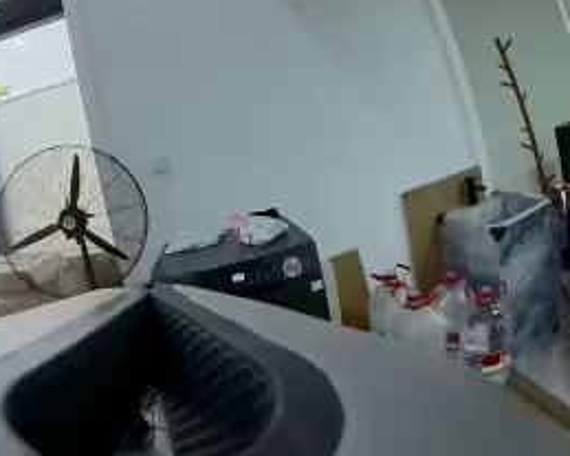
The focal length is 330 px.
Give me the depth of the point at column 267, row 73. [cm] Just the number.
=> 240.0
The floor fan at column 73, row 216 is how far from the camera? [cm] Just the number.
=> 186.0
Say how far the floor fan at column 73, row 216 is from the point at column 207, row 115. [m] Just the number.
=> 1.227
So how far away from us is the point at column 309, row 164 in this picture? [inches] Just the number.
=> 103.6
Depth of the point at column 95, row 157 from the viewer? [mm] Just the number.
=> 2076
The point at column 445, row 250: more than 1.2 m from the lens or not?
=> Yes
